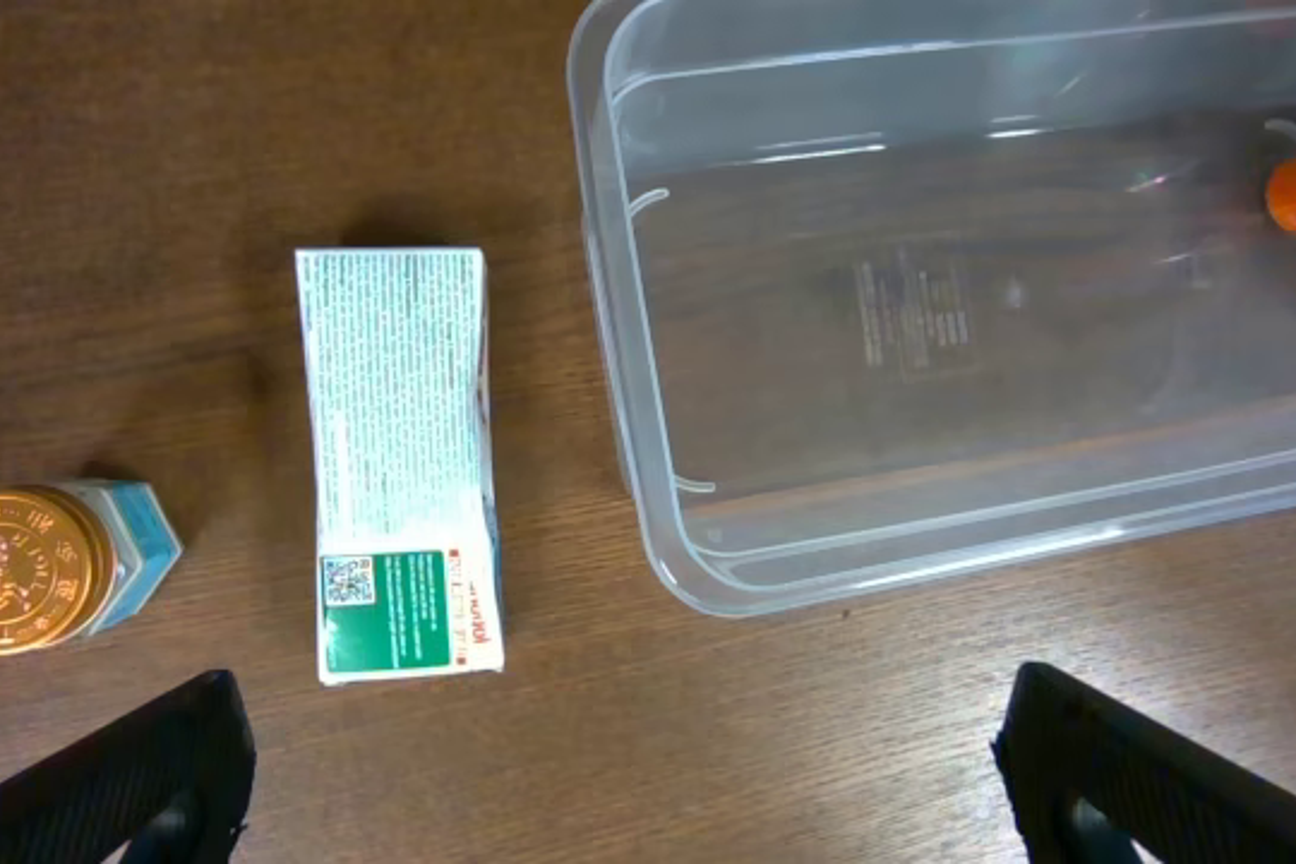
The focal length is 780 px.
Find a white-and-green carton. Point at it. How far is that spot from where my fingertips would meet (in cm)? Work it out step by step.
Where the fingertips would meet: pixel (626, 710), depth ≈ 9.5 cm
White-and-green carton: pixel (394, 301), depth ≈ 21.4 cm
Ahead = object depth − fingertip depth = 21.4 − 9.5 = 11.9 cm
Right of the fingertips ≈ -6.5 cm
Down from the fingertips ≈ -7.0 cm
Straight-line distance = √(ahead² + right² + down²) = √(11.9² + (-6.5)² + (-7.0)²) = 15.3 cm
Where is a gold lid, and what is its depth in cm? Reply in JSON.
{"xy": [15, 560], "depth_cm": 18.0}
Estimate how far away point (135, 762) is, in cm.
7.3
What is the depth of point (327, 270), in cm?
21.1
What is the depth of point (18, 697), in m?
0.22
